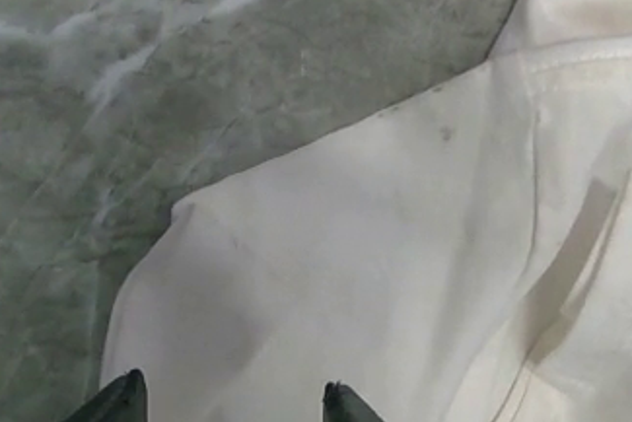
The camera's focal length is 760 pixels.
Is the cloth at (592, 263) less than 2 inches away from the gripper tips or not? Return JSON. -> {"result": false}
